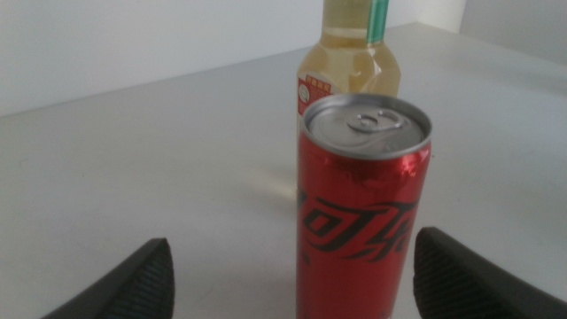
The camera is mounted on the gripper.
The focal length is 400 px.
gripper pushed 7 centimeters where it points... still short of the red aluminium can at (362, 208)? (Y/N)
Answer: N
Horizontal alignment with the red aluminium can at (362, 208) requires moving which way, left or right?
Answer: right
